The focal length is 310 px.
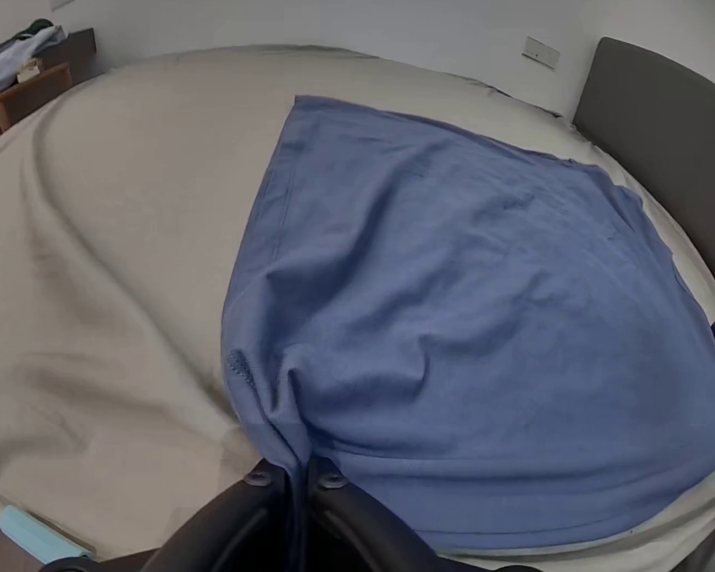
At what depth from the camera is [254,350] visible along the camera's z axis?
126mm

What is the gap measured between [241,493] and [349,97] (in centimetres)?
57.4

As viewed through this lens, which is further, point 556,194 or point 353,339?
point 556,194

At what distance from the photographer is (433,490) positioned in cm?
11.8

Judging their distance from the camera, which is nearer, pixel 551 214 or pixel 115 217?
pixel 115 217

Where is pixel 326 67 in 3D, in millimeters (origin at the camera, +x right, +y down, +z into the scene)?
(-57, -583, 712)

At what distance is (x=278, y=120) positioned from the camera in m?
0.363

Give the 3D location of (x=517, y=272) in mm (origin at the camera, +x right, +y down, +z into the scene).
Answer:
(123, -13, 224)

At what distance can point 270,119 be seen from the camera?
1.195 feet

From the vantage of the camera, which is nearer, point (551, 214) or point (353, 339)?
point (353, 339)

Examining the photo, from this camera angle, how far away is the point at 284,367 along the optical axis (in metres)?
0.127

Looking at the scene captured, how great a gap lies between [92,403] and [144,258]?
0.101 m

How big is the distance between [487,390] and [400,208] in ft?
0.505

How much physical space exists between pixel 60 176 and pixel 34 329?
239 mm

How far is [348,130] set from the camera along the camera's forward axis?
1.179ft

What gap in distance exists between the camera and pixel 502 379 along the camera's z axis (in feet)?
0.527

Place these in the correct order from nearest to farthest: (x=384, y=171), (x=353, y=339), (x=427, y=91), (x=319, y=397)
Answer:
(x=319, y=397), (x=353, y=339), (x=384, y=171), (x=427, y=91)

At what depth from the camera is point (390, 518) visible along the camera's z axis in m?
0.064

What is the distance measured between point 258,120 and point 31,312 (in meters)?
0.338

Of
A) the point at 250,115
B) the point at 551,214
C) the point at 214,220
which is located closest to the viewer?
the point at 214,220

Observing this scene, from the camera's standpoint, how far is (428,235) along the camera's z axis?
22.8cm

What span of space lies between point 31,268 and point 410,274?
0.268m

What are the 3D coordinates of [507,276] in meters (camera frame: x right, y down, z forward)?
(0.110, -0.009, 0.217)
